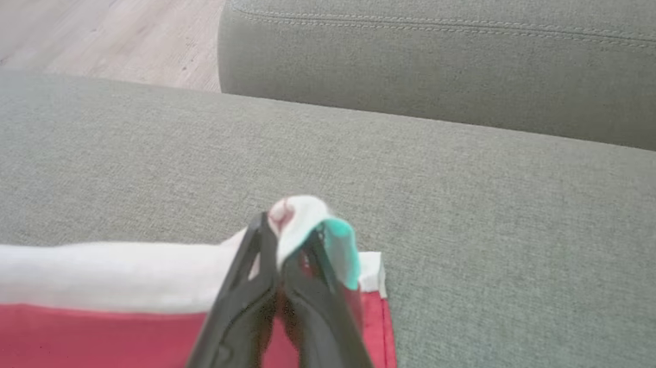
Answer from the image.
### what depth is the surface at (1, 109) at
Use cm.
roughly 34.2cm

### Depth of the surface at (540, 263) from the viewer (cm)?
roughly 20.2cm

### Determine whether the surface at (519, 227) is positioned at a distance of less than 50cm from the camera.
yep

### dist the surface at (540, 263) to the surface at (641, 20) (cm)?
roughly 28.3cm

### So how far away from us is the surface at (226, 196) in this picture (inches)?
roughly 9.5in

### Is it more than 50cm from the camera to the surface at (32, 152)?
nope

